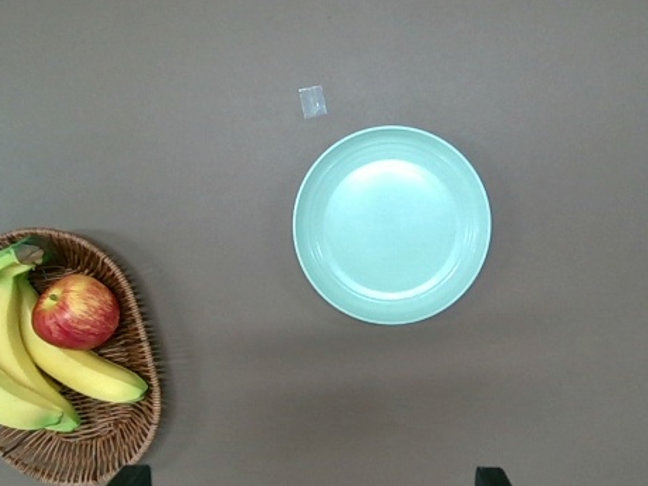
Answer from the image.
In which direction, left or right, would the red-yellow apple located at (78, 312) travel across the frame if it were taken away from the middle?
left
If each half of the frame held a separate inventory, which half's inventory, right or left, would be missing the red-yellow apple located at (78, 312)?
right
